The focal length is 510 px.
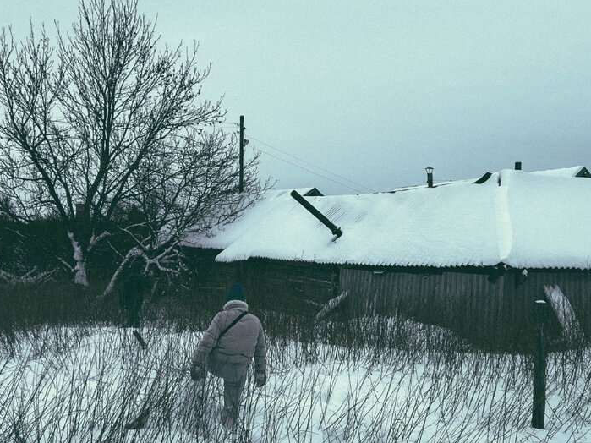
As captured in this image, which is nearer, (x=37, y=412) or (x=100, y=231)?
(x=37, y=412)

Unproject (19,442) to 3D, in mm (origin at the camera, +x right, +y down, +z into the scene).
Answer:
(-2008, 1614, 3711)

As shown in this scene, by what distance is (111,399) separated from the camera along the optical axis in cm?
421

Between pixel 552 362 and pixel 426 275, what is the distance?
15.2 feet

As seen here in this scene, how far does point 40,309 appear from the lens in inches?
481

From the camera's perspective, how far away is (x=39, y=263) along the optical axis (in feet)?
61.5

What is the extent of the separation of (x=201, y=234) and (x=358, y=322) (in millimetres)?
11918

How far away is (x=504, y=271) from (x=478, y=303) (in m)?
0.98

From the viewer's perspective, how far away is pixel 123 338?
7.99 meters

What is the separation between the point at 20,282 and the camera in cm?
1759

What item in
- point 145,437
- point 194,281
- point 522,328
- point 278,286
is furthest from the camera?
point 194,281

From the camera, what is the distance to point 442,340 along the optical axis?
881cm

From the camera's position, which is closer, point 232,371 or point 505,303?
point 232,371

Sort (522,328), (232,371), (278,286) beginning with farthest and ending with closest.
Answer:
1. (278,286)
2. (522,328)
3. (232,371)

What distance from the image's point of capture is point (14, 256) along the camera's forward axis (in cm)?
1865

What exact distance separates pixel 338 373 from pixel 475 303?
18.8 feet

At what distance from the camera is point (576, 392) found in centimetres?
628

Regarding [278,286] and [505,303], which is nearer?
[505,303]

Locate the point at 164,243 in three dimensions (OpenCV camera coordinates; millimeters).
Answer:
(-4913, 834, 19190)

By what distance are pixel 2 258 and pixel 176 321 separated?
10390 mm

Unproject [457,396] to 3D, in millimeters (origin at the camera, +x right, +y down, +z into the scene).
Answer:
(1724, 1853, 5294)

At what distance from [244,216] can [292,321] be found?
10.7m

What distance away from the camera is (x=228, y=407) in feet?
16.0
